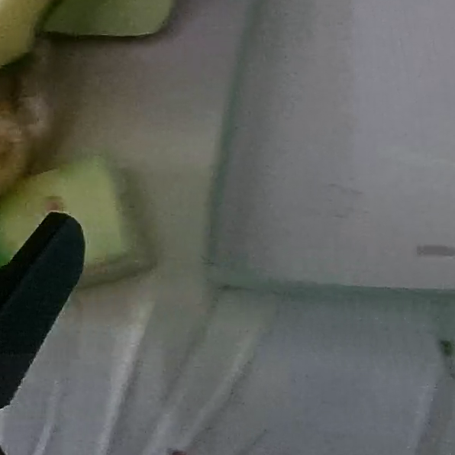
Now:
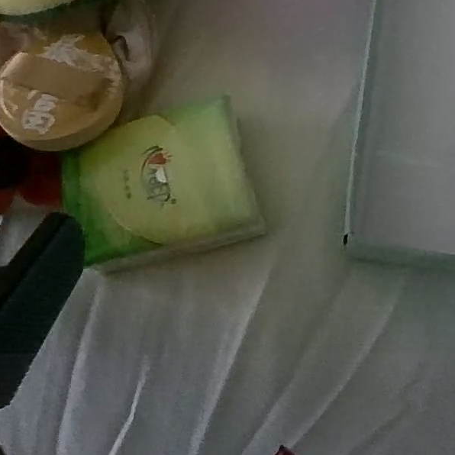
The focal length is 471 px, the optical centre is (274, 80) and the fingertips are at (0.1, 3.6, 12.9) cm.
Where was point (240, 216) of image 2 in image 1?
[122, 253]
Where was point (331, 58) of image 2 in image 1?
[205, 113]
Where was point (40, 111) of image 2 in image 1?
out of view
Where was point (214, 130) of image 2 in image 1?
[100, 181]
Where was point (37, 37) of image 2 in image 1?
out of view
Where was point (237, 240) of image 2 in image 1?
[124, 273]
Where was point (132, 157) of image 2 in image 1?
[34, 206]
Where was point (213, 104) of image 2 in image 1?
[96, 160]
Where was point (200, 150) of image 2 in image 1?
[88, 199]
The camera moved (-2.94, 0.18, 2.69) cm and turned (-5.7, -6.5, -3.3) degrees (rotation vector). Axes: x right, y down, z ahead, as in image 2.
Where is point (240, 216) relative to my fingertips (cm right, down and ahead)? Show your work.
Same point in image 1: (122, 253)
Lens distortion: too large to triangulate
Depth by eye ≈ 13.5 cm
Right of the camera = (x - centre x) × depth / focal length = (240 - 274) × 13.5 / 471 = -1.0 cm
Down from the camera = (y - centre y) × depth / focal length = (216 - 80) × 13.5 / 471 = 3.9 cm
Offset = (right, down, depth) - fingertips = (-1.0, 3.9, 13.5) - (0.1, 3.6, 12.9) = (-1.1, 0.3, 0.6) cm
Between the fingers? yes
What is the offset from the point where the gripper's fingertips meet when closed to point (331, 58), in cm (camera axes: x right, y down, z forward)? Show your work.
Same point in image 1: (205, 113)
Lens distortion: small
Corrected for the turn = (205, 113) rotated by (5.7, 6.5, 3.3) degrees = (259, 64)
Shift in x = 259 - 331 = -72 px
Pixels from centre = 259 - 274 = -15 px
Depth = (focal length × move right - pixels from centre × move ahead) / shift = (471 × (-2.94) - (-15) × 2.69) / (-72) = (-1384.74 - (-40.35)) / (-72) = -1344.39 / (-72) = 18.7 cm
Right of the camera = (x - centre x) × depth / focal length = (331 - 274) × 18.7 / 471 = 2.3 cm
Down from the camera = (y - centre y) × depth / focal length = (58 - 80) × 18.7 / 471 = -0.9 cm
Offset = (right, down, depth) - fingertips = (2.3, -0.9, 18.7) - (0.1, 3.6, 12.9) = (2.2, -4.5, 5.8) cm
Between the fingers? no
